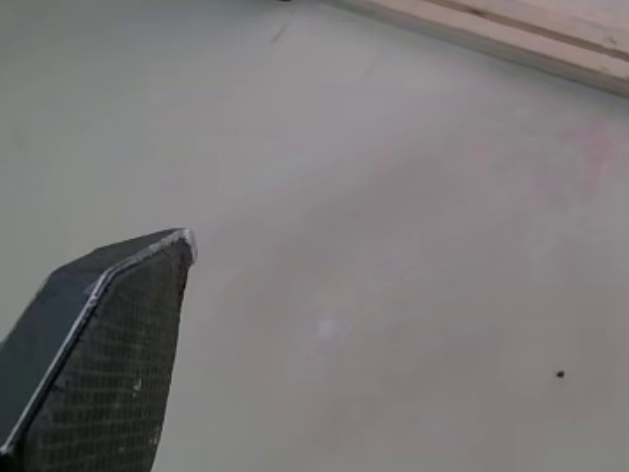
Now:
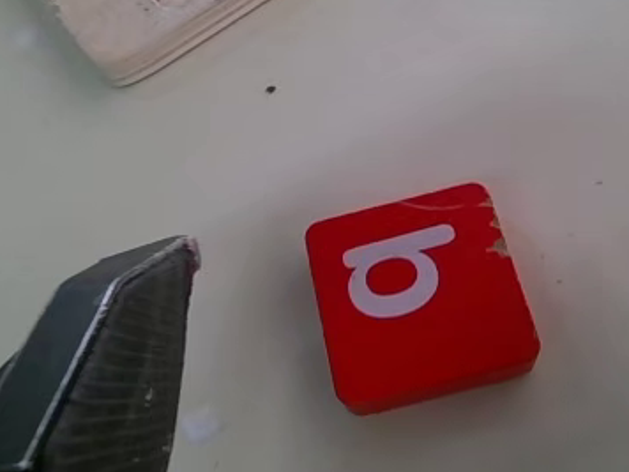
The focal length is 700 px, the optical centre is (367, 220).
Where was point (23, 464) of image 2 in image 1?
on the gripper
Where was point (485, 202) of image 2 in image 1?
out of view
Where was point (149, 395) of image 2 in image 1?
on the gripper
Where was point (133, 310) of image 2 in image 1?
on the gripper
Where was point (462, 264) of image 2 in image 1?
out of view
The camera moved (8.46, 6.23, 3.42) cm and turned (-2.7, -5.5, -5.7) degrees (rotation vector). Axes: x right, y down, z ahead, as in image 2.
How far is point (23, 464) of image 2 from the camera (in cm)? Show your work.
Match in image 1: it moves with the camera, so can't triangulate
Estimated depth ≈ 5.5 cm
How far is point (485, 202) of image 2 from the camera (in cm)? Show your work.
Match in image 1: out of view, so can't triangulate
Estimated depth ≈ 11.2 cm
